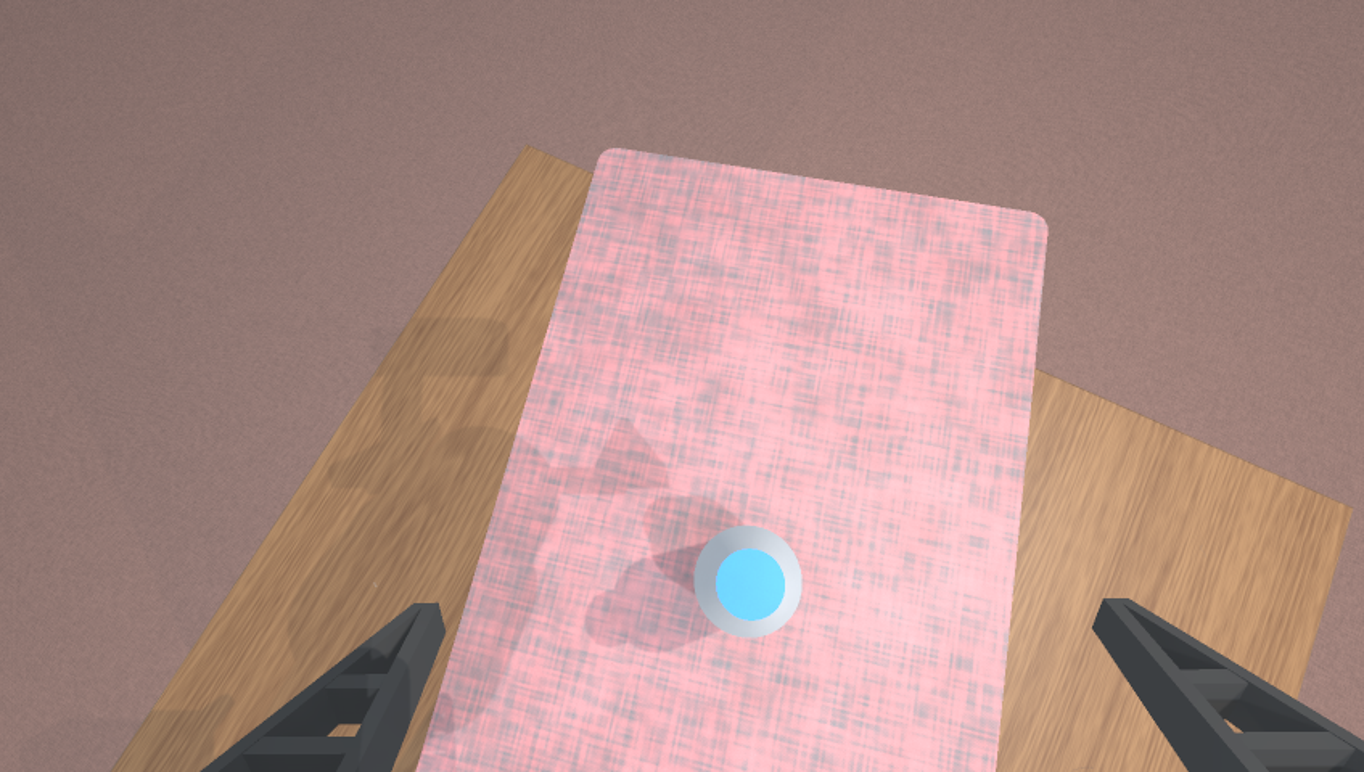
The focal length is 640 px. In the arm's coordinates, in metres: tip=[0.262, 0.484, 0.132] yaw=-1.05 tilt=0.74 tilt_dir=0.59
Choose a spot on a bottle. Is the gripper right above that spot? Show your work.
Bottle: at (748, 581)
Going straight down, the gripper lands at: (742, 576)
Error right in the image ≈ 0.002 m
Error up in the image ≈ -0.002 m
Image right, in the arm's axes = (cos(yaw), sin(yaw)) = (cos(-1.05), sin(-1.05)) = (0.498, -0.867)
Image up, in the arm's axes = (-sin(yaw), cos(yaw)) = (0.867, 0.498)
Move = error right × image right + error up × image up = 0.002 × (0.498, -0.867) + (-0.002) × (0.867, 0.498) = (-0.001, -0.003) m
Goal = tip + move = (0.262, 0.484) + (-0.001, -0.003) = (0.261, 0.481) m
Length of the move = √((-0.001)² + (-0.003)²) = 0.003 m
Lined up (within 0.02 m)? 0.003 < 0.02, so yes
